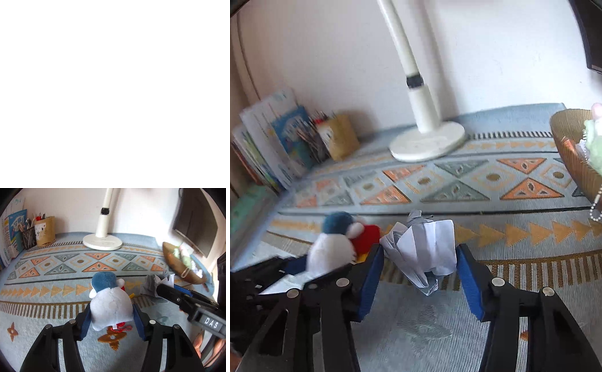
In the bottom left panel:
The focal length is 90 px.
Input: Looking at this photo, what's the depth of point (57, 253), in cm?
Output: 23.2 cm or so.
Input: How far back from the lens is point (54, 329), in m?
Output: Roughly 0.062 m.
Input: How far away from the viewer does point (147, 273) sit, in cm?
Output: About 23.7 cm.
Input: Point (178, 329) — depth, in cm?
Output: Approximately 5.5 cm.
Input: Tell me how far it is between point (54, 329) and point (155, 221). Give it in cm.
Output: Roughly 59.7 cm.
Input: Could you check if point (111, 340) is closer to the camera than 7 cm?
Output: No.
